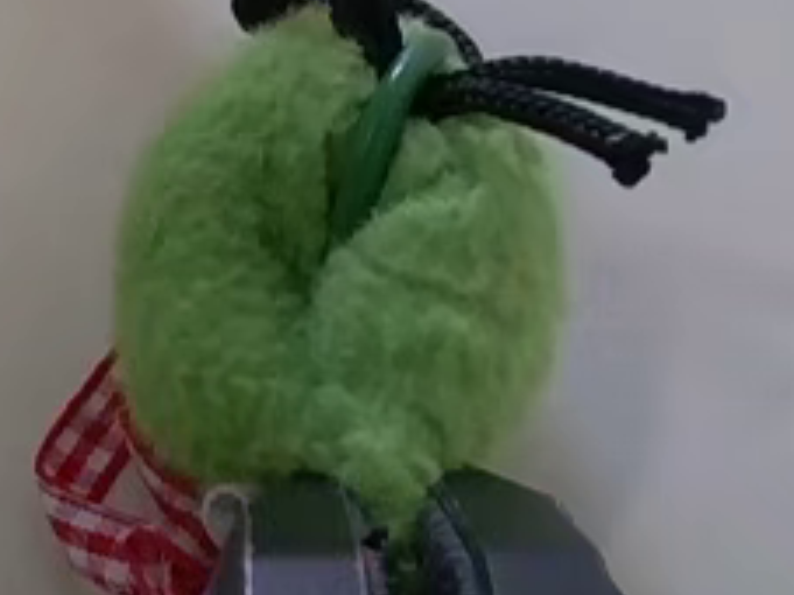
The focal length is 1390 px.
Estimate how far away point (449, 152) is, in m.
0.097
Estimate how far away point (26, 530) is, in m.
0.115
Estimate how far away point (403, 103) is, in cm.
9.8
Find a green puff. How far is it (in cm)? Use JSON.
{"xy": [372, 362], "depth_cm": 9.3}
